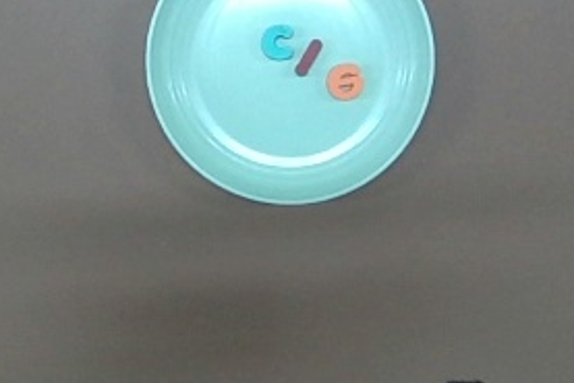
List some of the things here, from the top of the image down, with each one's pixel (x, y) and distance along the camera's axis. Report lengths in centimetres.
- blue letter c: [272, 38], 56.3 cm
- orange letter: [347, 81], 56.6 cm

